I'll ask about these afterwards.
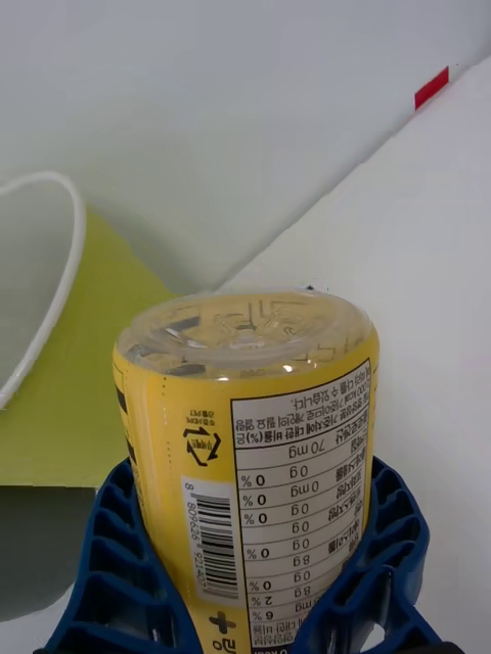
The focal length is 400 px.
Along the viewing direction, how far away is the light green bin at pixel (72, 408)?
21.1 cm

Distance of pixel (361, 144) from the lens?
43.6 cm

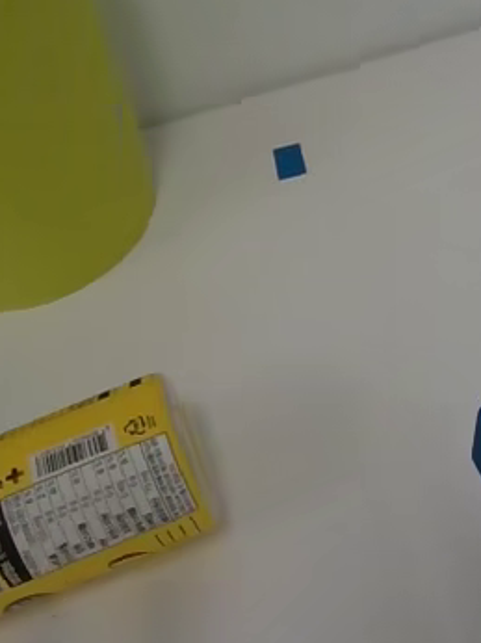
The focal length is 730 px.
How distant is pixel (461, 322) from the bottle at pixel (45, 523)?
20.3 cm

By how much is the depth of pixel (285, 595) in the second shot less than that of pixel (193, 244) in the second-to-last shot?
13.6 cm

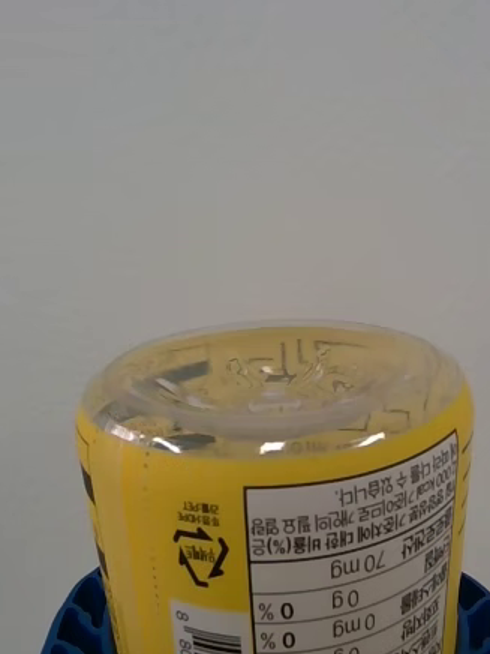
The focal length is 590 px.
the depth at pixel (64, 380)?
20.9 cm

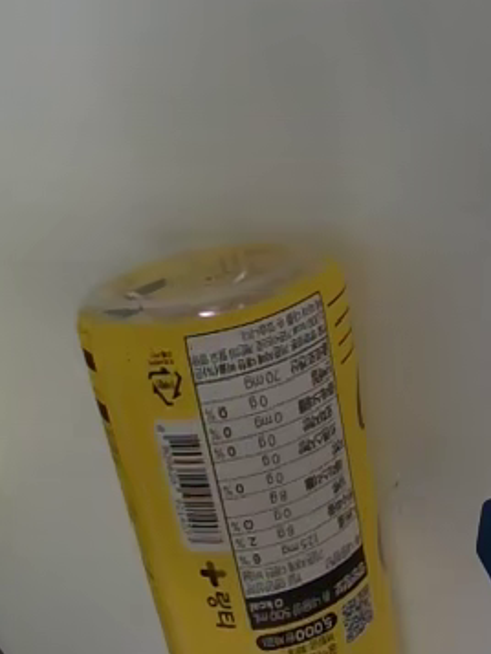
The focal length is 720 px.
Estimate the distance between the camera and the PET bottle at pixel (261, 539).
15.8 cm

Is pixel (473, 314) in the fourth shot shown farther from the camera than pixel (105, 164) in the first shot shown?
no

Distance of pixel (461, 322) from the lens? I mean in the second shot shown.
34.7 cm

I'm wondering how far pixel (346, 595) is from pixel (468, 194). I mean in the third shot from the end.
23.2 cm

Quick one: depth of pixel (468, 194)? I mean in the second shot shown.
40.8 cm

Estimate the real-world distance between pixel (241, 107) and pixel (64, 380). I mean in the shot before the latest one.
10.9 cm

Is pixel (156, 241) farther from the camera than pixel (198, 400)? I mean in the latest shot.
yes

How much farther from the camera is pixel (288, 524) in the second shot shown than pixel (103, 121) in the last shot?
9.1 cm

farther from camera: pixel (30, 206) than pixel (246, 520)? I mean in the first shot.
yes

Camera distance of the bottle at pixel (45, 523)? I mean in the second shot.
26.5 cm

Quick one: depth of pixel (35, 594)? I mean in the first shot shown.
36.2 cm

